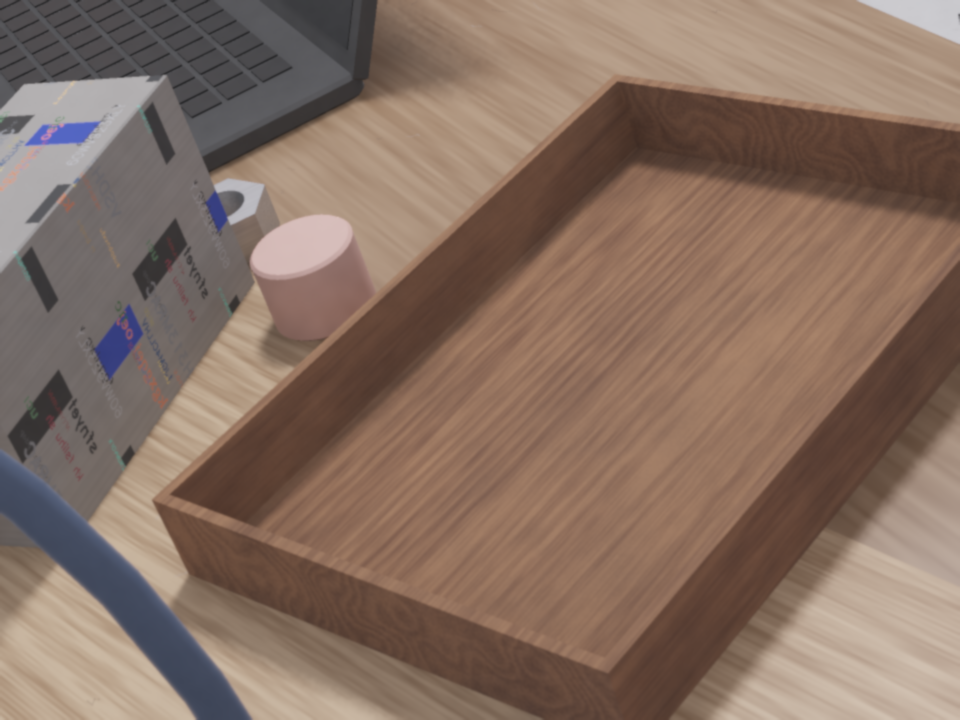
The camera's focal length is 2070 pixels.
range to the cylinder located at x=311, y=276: 79.8 centimetres
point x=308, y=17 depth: 100.3 centimetres
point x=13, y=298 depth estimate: 72.5 centimetres
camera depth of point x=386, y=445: 74.4 centimetres
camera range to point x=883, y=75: 85.4 centimetres
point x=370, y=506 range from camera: 71.9 centimetres
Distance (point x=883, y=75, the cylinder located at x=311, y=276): 25.2 centimetres
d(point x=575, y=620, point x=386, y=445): 12.8 centimetres
